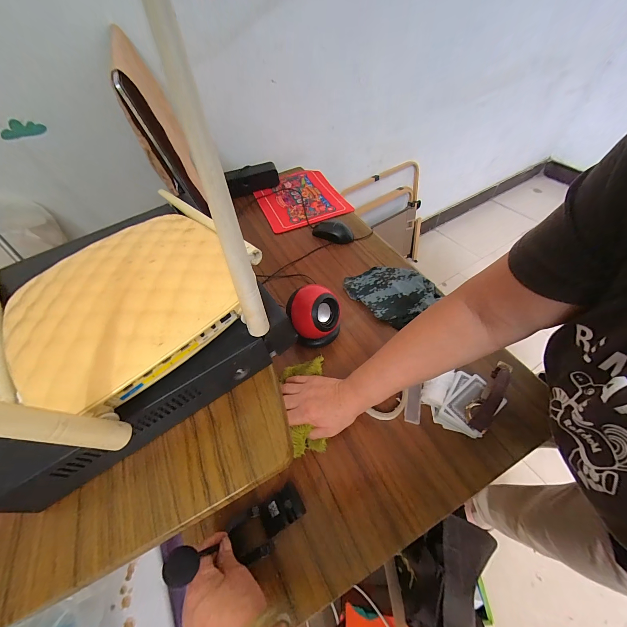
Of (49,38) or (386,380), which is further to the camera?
(49,38)

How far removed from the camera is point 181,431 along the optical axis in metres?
0.214

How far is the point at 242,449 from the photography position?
20.0cm

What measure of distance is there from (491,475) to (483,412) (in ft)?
0.269

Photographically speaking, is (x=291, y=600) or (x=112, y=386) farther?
(x=291, y=600)

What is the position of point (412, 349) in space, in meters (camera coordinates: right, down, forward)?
(0.133, 0.049, 0.360)

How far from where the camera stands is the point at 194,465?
19.7 centimetres

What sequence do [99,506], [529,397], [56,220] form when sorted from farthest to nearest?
[56,220], [529,397], [99,506]

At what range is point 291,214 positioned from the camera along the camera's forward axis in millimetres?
789

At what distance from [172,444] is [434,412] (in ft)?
1.239

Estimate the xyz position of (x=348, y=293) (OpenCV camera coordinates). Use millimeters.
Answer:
(77, -44, 585)

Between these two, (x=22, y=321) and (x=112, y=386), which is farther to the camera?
(x=22, y=321)

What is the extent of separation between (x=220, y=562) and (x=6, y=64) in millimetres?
986

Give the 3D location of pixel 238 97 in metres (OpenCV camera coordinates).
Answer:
(-0.250, -0.723, 0.892)

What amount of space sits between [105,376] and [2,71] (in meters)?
0.847

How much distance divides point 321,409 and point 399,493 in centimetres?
15.3

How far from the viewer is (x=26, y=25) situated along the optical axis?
0.535 metres

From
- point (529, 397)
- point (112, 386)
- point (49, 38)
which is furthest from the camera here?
point (49, 38)

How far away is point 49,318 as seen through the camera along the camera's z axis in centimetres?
19.6

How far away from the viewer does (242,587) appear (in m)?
0.259

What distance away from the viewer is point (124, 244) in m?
0.241

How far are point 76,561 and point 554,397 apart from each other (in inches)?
16.42

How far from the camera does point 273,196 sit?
2.794ft
